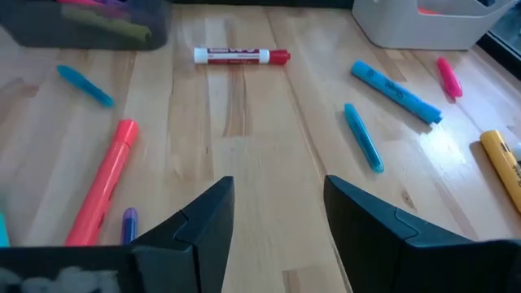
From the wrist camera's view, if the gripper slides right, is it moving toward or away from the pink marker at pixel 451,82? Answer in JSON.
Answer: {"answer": "toward"}
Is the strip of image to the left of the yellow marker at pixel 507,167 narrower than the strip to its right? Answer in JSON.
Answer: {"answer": "no"}
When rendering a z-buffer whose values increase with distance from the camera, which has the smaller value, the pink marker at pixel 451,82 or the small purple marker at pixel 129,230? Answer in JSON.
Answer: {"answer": "the small purple marker"}
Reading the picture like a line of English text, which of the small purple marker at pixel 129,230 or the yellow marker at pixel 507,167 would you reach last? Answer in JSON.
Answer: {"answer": "the yellow marker"}
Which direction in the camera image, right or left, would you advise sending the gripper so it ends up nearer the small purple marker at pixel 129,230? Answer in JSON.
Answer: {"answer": "left"}
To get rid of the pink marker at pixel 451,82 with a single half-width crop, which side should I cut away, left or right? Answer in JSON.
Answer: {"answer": "right"}
